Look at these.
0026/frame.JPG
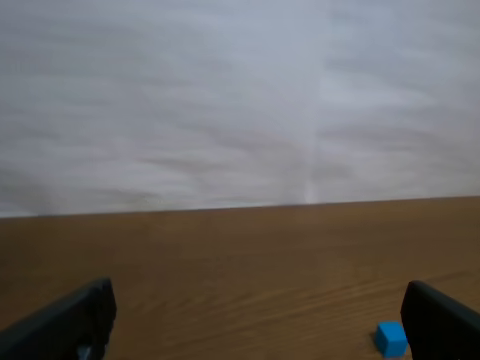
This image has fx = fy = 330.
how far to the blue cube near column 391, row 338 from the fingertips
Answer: 34 cm
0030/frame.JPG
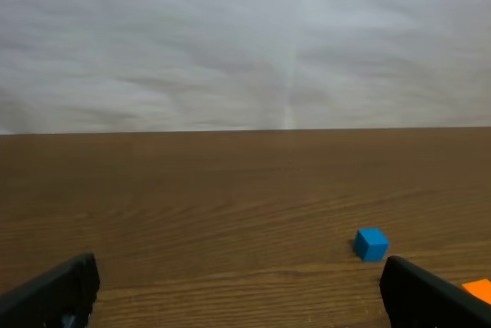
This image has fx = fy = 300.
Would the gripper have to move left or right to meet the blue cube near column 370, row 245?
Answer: Right
